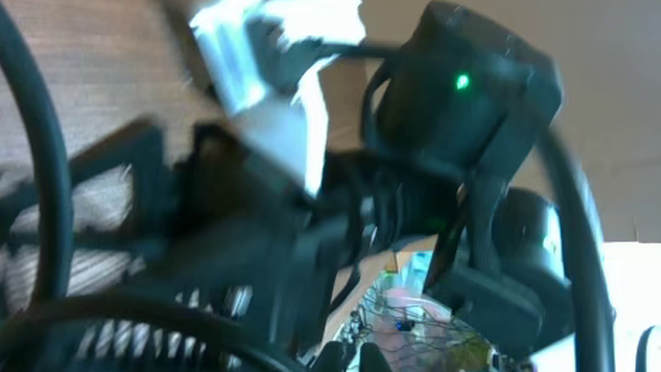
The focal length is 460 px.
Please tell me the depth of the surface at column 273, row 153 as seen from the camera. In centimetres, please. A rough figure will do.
17

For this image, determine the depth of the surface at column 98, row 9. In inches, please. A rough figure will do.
14

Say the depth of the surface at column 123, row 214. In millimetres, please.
363

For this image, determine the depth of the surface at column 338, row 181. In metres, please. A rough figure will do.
0.20

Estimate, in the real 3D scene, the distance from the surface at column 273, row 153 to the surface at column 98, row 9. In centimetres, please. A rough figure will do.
27

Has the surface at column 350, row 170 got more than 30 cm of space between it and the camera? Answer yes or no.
No.

